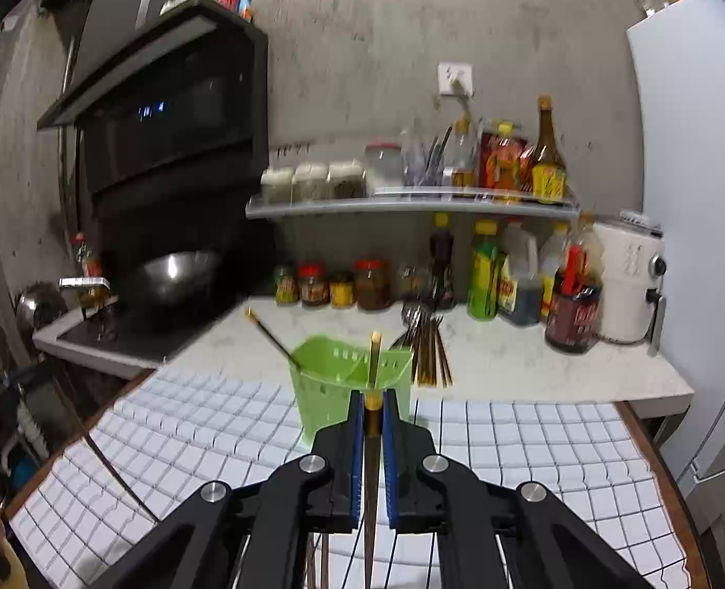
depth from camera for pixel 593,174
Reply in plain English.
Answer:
Looks like 0.649 meters.
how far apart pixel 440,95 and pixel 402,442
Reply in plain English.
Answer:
Around 0.836 meters.
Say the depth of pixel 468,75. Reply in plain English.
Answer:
0.643 meters.
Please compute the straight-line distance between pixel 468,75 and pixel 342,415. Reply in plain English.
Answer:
Around 0.819 meters.
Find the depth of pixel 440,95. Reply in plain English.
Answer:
About 0.683 meters.
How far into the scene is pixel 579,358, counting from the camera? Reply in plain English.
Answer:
Looks like 0.554 meters.
